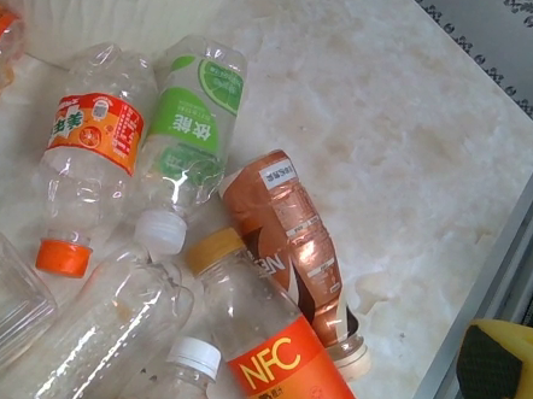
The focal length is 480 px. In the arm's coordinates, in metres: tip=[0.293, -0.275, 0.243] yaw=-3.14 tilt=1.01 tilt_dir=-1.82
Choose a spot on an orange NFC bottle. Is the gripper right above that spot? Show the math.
Orange NFC bottle: at (294, 386)
Going straight down, the gripper lands at: (89, 392)
Error right in the picture ≈ 0.112 m
Error up in the picture ≈ 0.006 m
Picture right, in the arm's axes = (cos(yaw), sin(yaw)) = (cos(-3.14), sin(-3.14)) = (-1.000, -0.002)
Picture up, in the arm's axes = (-sin(yaw), cos(yaw)) = (0.002, -1.000)
Move = error right × picture right + error up × picture up = 0.112 × (-1.000, -0.002) + 0.006 × (0.002, -1.000) = (-0.112, -0.006) m
Goal = tip + move = (0.293, -0.275) + (-0.112, -0.006) = (0.181, -0.281) m
Distance to move = √((-0.112)² + (-0.006)²) = 0.112 m
Lined up (within 0.02 m)? 0.112 ≥ 0.02, so no
